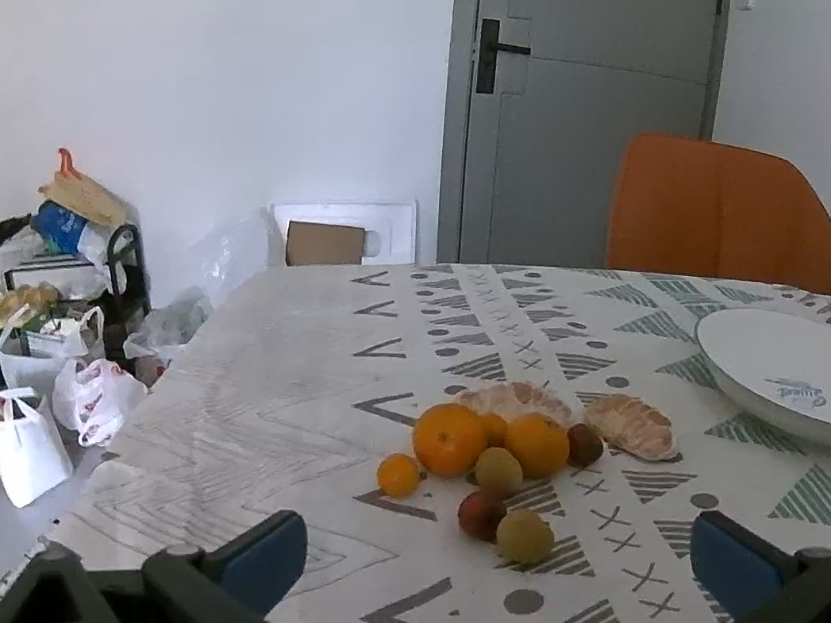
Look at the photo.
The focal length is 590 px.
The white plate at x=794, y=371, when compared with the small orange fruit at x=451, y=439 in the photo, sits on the right.
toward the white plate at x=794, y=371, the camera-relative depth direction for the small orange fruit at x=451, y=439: farther
